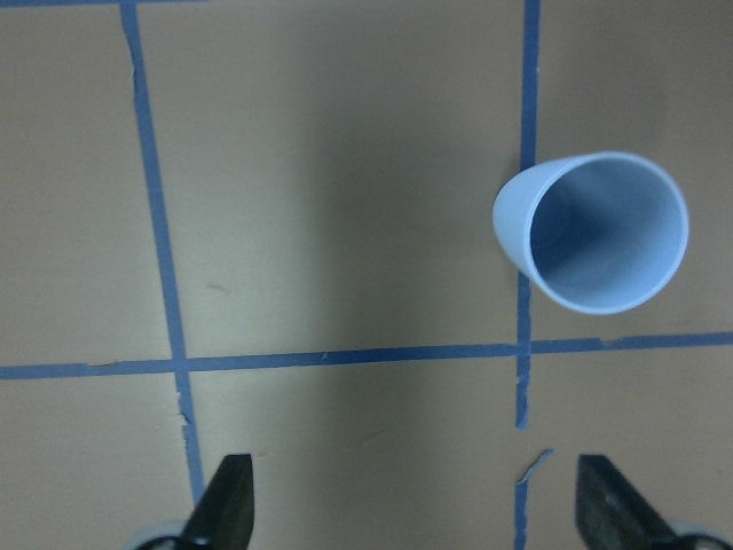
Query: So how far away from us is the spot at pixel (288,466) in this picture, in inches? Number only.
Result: 15.8
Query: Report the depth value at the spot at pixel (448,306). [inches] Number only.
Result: 14.7
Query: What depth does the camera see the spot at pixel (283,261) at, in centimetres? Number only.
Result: 36.4
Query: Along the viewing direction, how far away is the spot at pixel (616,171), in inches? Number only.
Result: 11.9
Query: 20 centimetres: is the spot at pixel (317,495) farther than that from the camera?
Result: yes
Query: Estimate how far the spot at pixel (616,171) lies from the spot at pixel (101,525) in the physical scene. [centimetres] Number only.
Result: 44.5
